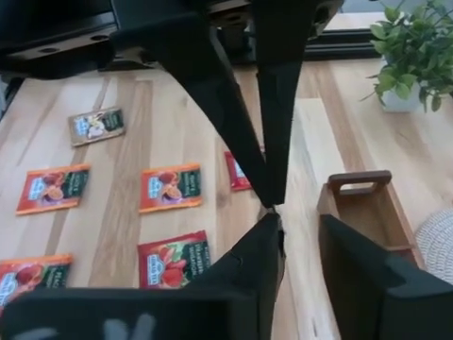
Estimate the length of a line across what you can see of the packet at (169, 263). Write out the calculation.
True size ≈ 7.5 cm
Endpoints: (139, 270), (209, 255)
Size in pixels = √((209 − 139)² + (270 − 255)²) = 72 px
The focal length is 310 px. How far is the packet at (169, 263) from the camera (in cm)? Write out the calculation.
Distance = focal length × true size / size in pixels = 310 × 7.5 / 72 = 32.3 cm
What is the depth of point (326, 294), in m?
0.319
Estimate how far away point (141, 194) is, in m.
0.384
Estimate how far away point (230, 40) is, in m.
0.531
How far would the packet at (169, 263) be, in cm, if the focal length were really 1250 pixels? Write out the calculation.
Distance = focal length × true size / size in pixels = 1250 × 7.5 / 72 = 130.2 cm
